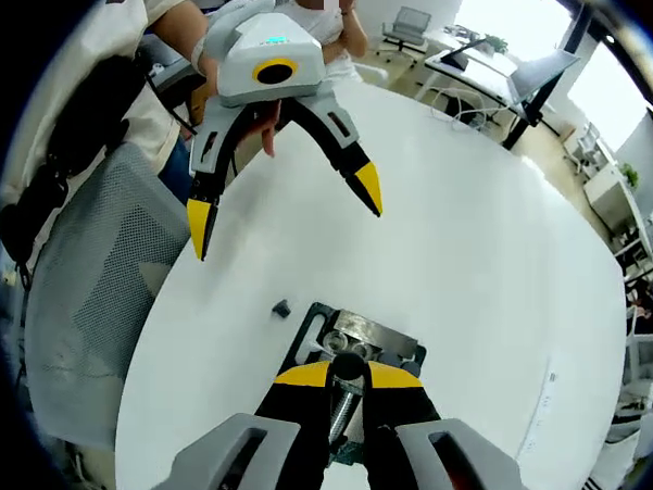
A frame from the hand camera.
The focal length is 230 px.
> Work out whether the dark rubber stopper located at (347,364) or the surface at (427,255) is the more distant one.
the surface at (427,255)
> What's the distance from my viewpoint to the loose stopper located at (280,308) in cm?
about 22.6 centimetres
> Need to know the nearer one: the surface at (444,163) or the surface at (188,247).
the surface at (188,247)
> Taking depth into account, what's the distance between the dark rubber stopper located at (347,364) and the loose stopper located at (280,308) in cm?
about 12.4 centimetres
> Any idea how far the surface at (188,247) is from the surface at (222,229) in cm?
about 5.2 centimetres
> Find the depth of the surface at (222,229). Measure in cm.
about 27.4 centimetres
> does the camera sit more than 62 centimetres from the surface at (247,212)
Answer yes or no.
no
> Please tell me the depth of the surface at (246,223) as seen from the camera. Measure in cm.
about 27.9 centimetres
